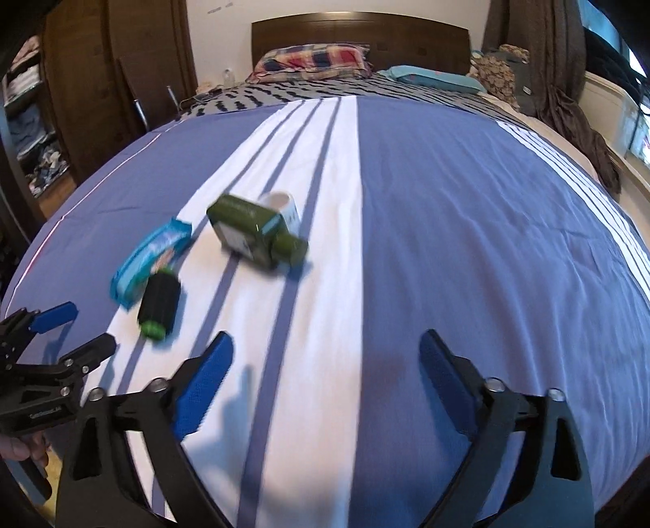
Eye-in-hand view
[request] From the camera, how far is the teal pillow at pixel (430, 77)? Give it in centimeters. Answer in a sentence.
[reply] In this image, the depth of the teal pillow at pixel (430, 77) is roughly 92.8 centimeters.
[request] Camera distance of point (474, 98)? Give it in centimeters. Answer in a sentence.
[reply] Seen from the camera, point (474, 98) lies at a depth of 86.9 centimeters.
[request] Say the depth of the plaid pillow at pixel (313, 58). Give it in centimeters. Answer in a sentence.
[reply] In this image, the depth of the plaid pillow at pixel (313, 58) is roughly 97.8 centimeters.
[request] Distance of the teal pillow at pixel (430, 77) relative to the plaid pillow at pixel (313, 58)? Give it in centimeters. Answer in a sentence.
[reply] Going straight from the plaid pillow at pixel (313, 58) to the teal pillow at pixel (430, 77) covers 62.1 centimeters.
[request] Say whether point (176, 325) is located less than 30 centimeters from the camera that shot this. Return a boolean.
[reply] true
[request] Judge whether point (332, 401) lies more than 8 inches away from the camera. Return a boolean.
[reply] false
